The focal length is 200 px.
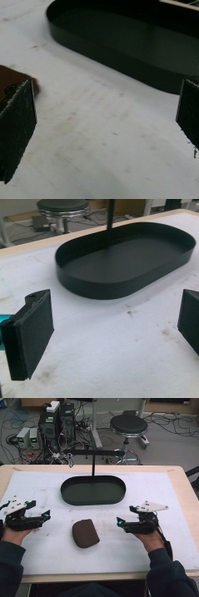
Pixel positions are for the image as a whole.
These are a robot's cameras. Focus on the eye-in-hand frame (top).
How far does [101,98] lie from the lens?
0.226m

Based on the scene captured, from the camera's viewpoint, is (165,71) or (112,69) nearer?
(165,71)

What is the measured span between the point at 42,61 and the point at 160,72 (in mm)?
156

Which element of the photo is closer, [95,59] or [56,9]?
[95,59]

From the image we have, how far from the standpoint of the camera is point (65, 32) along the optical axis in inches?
10.79

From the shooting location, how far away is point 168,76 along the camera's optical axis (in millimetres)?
217

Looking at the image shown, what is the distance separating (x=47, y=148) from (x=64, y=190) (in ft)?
0.138

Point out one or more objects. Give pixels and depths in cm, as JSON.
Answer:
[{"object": "tray", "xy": [148, 42], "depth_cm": 30.1}]

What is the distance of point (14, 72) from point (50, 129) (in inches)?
4.19

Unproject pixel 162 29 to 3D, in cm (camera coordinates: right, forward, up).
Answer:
(10.0, 32.7, 11.2)

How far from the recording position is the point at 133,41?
1.003 feet

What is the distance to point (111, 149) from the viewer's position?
0.183m

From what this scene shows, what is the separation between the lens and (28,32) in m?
0.332

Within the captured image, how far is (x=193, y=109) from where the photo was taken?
0.318 ft

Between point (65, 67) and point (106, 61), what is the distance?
0.056m

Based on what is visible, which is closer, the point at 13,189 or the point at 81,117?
the point at 13,189

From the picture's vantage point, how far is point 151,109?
0.214 meters

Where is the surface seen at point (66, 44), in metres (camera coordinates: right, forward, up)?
(-0.048, 0.290, 0.079)
